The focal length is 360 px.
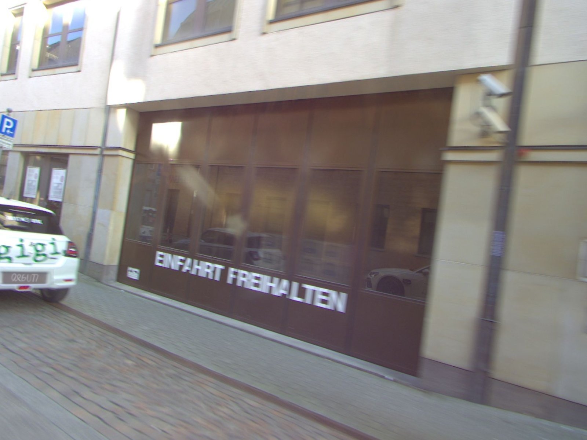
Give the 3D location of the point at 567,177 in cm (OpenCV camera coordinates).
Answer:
(315, -47, 434)

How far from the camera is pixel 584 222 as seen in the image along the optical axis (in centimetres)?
421

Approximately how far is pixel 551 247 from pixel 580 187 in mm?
713

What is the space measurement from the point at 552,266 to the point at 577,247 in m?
0.31

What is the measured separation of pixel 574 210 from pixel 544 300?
104cm

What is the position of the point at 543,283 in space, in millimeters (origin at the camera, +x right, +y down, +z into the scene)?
(2884, 723, 4318)

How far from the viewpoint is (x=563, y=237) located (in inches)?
170

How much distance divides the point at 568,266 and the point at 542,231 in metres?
0.44

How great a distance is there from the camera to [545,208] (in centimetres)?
440

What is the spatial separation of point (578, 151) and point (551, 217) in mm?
757

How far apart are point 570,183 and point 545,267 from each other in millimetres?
972

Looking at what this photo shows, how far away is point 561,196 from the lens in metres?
4.35

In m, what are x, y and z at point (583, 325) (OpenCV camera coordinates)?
(3.19, 1.13, 4.12)

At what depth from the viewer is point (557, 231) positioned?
4.32 metres

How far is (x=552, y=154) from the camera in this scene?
4.40m

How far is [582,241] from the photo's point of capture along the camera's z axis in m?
4.19

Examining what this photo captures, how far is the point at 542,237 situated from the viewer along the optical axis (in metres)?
4.37

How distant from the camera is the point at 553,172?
440cm
